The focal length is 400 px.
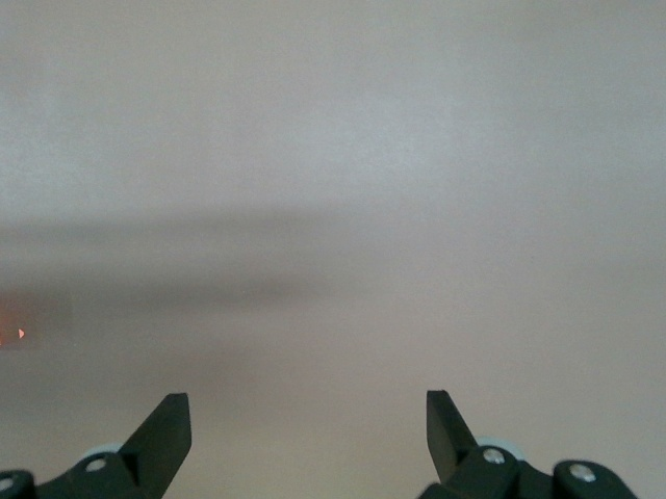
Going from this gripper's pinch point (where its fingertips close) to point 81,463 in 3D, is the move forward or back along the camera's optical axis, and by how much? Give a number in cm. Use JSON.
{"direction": "back", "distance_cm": 6.0}

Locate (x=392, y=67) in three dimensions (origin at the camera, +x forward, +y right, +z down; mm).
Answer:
(544, 78, -250)

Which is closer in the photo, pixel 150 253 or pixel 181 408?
pixel 181 408

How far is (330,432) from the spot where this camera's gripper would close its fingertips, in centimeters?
53.5

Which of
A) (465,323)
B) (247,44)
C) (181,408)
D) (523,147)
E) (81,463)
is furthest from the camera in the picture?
(465,323)

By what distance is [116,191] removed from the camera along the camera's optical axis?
56.5cm

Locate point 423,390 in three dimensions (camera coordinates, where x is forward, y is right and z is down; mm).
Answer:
(636, 138, 221)

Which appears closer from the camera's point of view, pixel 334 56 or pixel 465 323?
pixel 334 56

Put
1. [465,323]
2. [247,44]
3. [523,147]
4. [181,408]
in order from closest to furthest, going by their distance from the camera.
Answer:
[181,408] < [247,44] < [523,147] < [465,323]

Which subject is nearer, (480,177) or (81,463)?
(81,463)

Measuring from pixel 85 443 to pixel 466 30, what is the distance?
2.755ft

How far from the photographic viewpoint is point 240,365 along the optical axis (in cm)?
61.9

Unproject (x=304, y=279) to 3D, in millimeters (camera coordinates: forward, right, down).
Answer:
(597, -46, 41)

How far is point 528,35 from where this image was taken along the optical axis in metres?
0.541

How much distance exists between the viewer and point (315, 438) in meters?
0.646

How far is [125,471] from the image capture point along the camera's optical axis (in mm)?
101

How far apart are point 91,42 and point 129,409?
1.755ft

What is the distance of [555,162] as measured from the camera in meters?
0.575

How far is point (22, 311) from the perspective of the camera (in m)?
0.592

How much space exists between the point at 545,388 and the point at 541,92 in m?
0.453

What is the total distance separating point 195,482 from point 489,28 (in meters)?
0.818

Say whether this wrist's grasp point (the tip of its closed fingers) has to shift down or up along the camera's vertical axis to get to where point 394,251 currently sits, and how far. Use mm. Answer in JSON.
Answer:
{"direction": "up", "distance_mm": 60}

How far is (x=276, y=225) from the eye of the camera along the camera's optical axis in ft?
1.903

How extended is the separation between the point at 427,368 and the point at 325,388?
0.163 metres

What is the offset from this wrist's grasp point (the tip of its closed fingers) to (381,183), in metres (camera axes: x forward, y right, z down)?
(0.410, 0.076, -0.156)

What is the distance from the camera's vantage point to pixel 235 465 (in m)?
0.651

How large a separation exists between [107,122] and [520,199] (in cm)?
59.1
